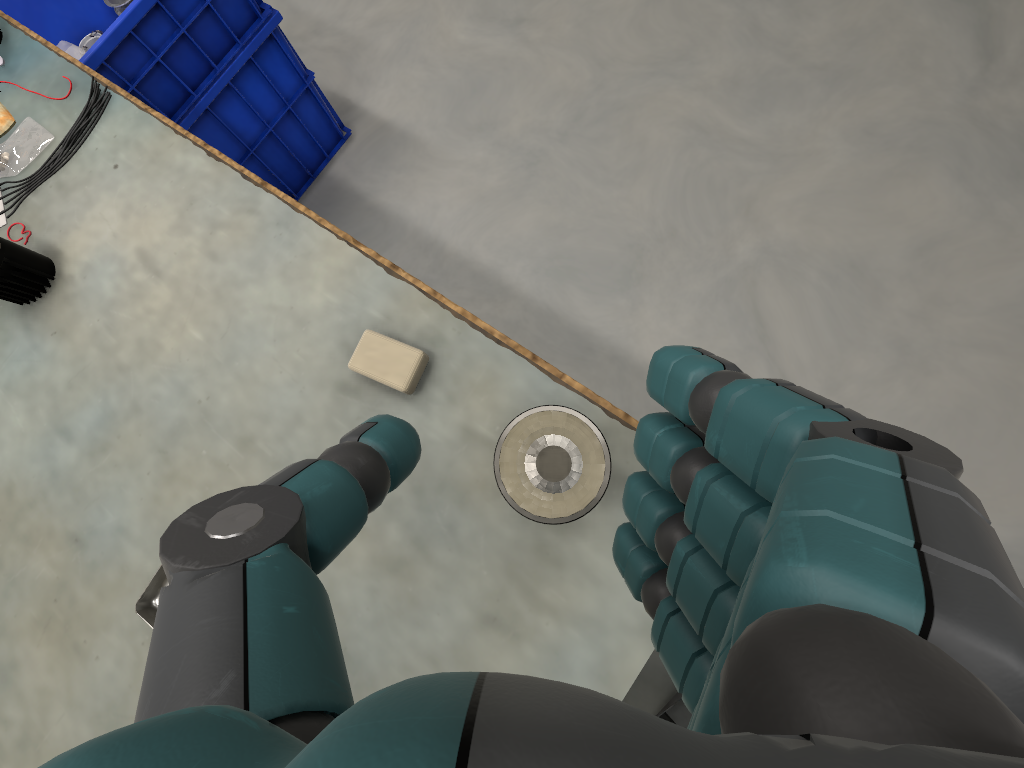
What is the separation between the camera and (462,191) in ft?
4.375

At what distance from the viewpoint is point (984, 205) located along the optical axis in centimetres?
108.5

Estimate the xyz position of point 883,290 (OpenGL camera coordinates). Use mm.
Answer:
(1012, 255, -1076)

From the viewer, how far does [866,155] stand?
3.810ft

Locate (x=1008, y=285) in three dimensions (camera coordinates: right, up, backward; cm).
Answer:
(130.0, 25.8, -103.5)

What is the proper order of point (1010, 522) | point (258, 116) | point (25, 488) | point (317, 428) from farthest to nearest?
point (258, 116) > point (1010, 522) > point (25, 488) > point (317, 428)

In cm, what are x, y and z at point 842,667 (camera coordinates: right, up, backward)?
(3.2, -2.7, -3.8)

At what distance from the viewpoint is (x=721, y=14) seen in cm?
133.3

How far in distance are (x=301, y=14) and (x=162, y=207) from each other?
5.791 ft

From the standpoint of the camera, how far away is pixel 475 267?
1.267m

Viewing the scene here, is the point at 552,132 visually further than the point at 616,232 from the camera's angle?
Yes

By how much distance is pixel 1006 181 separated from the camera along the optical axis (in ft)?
3.576

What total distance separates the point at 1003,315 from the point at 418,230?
5.408ft

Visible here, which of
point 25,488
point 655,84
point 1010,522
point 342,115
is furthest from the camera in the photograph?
point 342,115

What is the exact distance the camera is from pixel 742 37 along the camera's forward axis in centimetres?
130.3

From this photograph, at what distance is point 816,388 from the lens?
104.9cm

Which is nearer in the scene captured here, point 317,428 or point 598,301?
point 317,428

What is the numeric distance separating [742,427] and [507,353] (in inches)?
11.73

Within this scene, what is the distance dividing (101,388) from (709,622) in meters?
0.630

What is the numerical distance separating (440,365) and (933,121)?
66.17 inches

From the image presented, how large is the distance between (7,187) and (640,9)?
176.1 centimetres

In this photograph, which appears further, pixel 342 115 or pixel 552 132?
pixel 342 115

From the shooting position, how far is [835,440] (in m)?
0.078
